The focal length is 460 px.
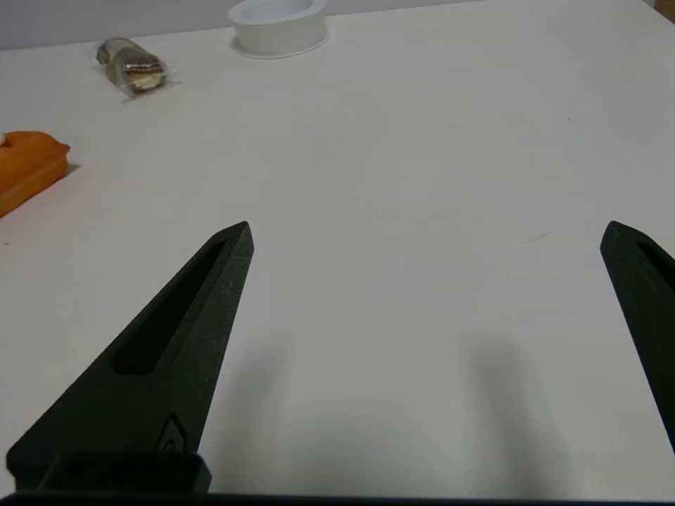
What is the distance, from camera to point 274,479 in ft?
0.621

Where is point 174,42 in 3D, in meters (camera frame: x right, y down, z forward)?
(-0.199, -0.261, 0.593)

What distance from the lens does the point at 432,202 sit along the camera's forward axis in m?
0.296

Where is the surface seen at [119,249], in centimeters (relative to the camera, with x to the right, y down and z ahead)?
(-13.8, -0.2, 30.7)

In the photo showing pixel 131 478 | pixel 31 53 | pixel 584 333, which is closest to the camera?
pixel 131 478

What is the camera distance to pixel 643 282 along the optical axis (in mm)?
104

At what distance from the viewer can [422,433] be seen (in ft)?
0.626

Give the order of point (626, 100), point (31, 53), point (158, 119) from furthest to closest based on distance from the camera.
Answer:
point (31, 53) → point (158, 119) → point (626, 100)

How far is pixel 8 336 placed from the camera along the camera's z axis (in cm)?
26.7

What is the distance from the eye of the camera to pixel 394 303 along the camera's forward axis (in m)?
0.241

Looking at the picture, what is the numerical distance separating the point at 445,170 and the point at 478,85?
0.137 m

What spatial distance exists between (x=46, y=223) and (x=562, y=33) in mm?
510

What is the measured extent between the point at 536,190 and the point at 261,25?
1.127 ft

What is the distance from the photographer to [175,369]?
90 mm

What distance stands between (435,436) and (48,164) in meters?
0.338

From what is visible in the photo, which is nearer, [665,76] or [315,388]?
[315,388]

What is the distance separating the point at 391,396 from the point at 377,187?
156 millimetres

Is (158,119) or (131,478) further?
(158,119)

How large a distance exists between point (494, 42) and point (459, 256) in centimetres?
32.7

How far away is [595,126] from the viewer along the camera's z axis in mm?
334

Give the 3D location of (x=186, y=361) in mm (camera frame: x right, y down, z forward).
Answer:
(-30, 22, 96)

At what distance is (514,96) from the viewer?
15.13 inches

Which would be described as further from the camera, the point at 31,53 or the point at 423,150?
the point at 31,53
